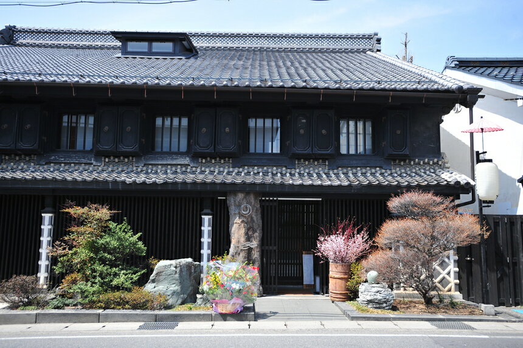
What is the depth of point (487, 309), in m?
9.578
